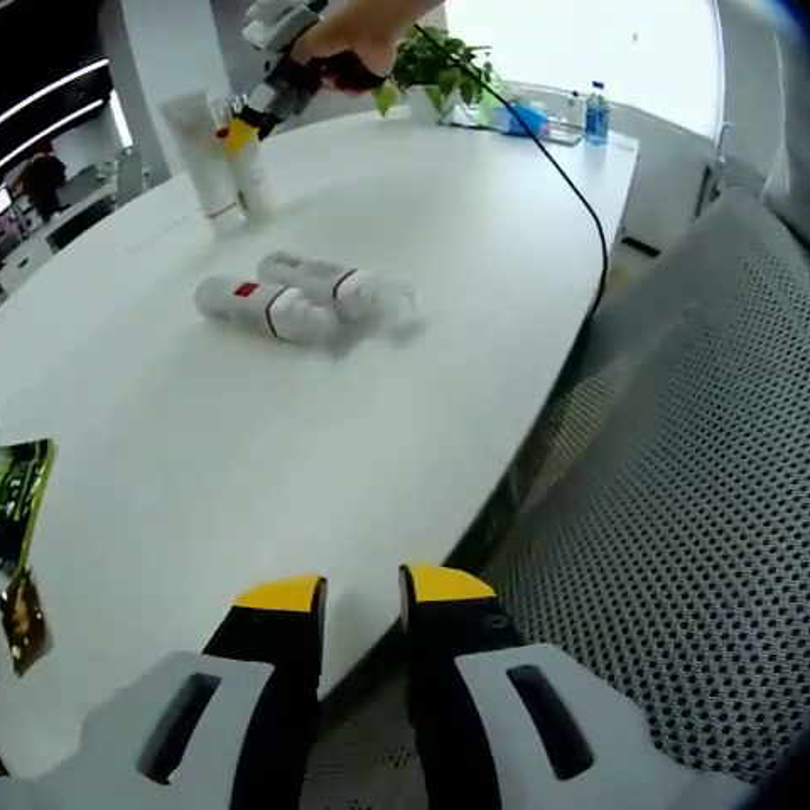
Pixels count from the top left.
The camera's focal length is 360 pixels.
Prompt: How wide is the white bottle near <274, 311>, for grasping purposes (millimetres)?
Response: approx. 32 millimetres

